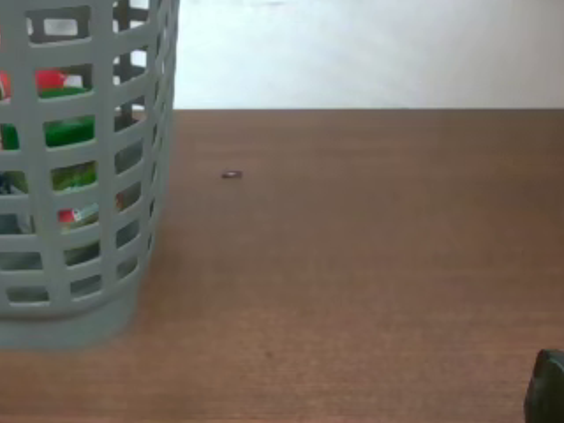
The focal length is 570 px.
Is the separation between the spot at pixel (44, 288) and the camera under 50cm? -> Yes
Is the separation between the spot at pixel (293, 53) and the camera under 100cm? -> Yes
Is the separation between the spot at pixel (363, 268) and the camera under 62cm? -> Yes
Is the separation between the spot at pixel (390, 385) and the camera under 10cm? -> No
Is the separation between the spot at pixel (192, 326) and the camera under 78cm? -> Yes
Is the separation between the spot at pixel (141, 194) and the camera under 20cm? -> No
